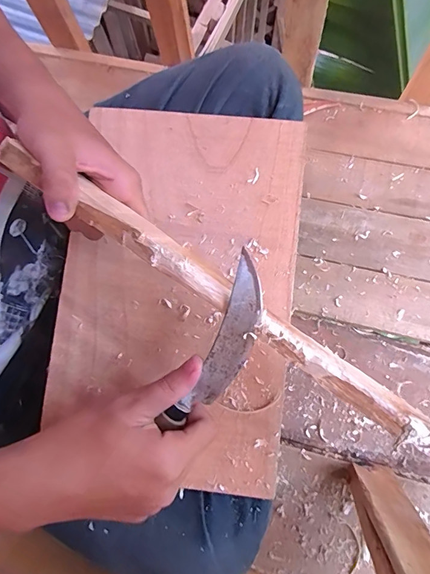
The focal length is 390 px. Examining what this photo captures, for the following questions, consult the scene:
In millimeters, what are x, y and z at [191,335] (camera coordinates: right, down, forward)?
(-20, 42, 344)

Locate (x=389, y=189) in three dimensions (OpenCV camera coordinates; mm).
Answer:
(271, -152, 589)

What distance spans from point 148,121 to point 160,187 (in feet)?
0.215

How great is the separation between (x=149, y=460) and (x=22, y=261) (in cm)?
23.4

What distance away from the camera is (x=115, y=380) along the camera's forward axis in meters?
0.345

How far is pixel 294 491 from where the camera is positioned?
1.686ft

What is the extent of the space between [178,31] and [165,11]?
3.1 cm

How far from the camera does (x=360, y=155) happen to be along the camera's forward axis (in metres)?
0.606

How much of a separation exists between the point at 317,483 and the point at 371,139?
514 mm

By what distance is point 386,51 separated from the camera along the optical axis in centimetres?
82.4

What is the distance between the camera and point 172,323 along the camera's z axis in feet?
1.140

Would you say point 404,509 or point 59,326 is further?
point 404,509

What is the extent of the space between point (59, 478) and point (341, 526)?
0.413 m

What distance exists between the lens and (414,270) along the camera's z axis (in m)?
0.559

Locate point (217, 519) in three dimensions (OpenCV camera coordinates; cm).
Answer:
(0.2, 19.7, 33.7)

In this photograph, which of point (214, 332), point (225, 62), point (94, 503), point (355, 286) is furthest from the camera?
point (355, 286)

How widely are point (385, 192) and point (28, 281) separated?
504mm

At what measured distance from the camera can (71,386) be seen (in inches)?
13.75

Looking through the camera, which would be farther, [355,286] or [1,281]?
[355,286]

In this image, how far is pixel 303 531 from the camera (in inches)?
19.84

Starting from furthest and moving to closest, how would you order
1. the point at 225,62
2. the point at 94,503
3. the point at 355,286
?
the point at 355,286 > the point at 225,62 > the point at 94,503

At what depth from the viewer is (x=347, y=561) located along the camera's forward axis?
19.30 inches

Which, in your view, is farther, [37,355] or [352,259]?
[352,259]
